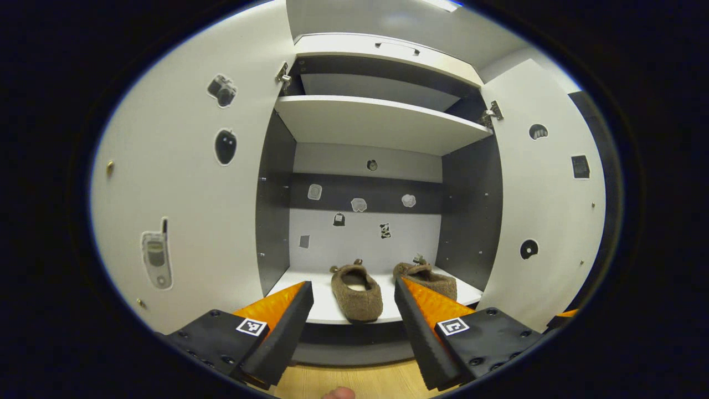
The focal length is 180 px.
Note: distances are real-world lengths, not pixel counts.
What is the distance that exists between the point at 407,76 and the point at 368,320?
0.658m

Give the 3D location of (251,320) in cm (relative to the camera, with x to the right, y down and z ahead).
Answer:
(-5.6, 7.4, 6.5)

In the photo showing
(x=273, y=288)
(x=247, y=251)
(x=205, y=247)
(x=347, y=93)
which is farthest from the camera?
(x=347, y=93)

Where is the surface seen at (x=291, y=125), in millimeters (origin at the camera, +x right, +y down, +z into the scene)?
(-159, -224, 394)

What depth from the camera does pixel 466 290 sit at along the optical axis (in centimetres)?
31.3

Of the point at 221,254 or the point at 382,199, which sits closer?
the point at 221,254

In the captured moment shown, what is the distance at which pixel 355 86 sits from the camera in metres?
0.449

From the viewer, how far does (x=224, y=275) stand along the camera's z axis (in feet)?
0.519

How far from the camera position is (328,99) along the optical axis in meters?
0.291

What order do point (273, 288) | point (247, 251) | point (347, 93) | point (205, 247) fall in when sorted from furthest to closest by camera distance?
point (347, 93), point (273, 288), point (247, 251), point (205, 247)

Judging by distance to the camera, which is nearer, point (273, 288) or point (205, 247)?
point (205, 247)

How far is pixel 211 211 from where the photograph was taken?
147mm

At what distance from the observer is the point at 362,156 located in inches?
20.72

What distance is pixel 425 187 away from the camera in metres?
0.553

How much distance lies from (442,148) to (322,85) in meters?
0.443

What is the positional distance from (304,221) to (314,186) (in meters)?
0.120

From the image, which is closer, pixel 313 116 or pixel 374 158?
pixel 313 116

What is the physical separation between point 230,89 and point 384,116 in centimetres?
31.3

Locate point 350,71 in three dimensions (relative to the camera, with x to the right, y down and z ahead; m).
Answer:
(-0.009, -0.421, 0.372)

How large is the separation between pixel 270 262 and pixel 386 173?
43.1 cm

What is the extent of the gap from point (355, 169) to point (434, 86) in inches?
15.97

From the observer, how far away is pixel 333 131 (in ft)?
1.428

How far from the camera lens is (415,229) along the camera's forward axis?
1.767ft
